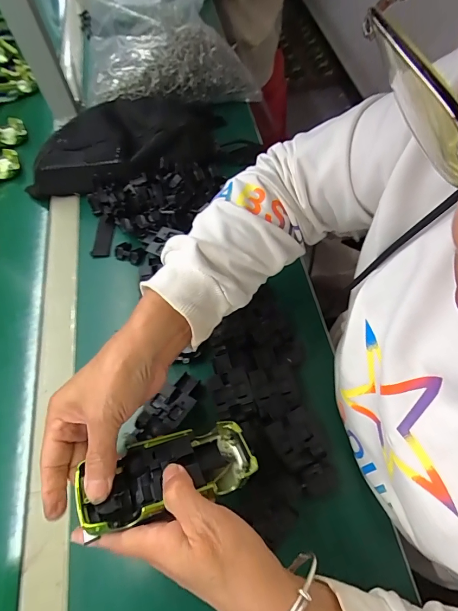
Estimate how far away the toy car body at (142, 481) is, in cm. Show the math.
Edges: (76, 508), (249, 447)
True size ~ 14.2 cm
Size in pixels = sqrt((249 - 76)**2 + (508 - 447)**2) = 183 px
Focal length ~ 370 px
Distance from the camera = focal length * true size / size in pixels = 370 * 14.2 / 183 = 28.7 cm
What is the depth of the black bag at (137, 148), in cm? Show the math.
Edges: (33, 172), (222, 120)
True size ~ 30.4 cm
Size in pixels = sqrt((222 - 33)**2 + (172 - 120)**2) = 196 px
Distance from the camera = focal length * true size / size in pixels = 370 * 30.4 / 196 = 57.4 cm
